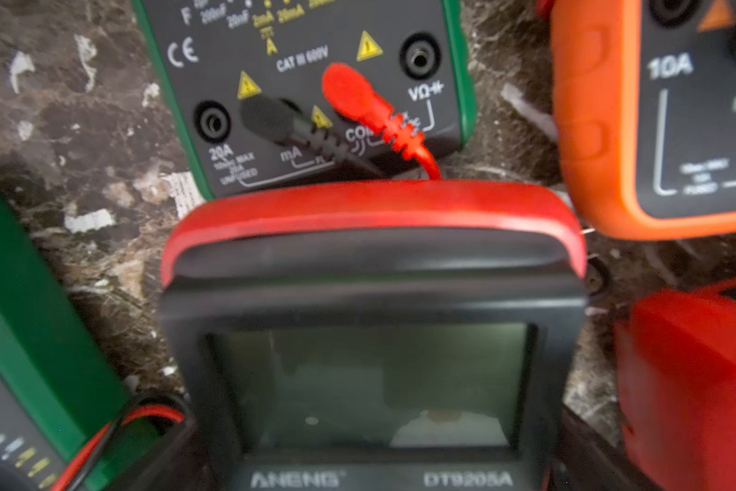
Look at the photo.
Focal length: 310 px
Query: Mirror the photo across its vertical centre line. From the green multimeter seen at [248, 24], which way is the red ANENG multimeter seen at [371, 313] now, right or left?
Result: left
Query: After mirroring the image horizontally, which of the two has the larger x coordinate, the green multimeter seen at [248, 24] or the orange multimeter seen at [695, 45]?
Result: the green multimeter
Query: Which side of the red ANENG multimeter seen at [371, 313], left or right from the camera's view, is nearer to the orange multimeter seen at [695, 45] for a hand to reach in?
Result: right
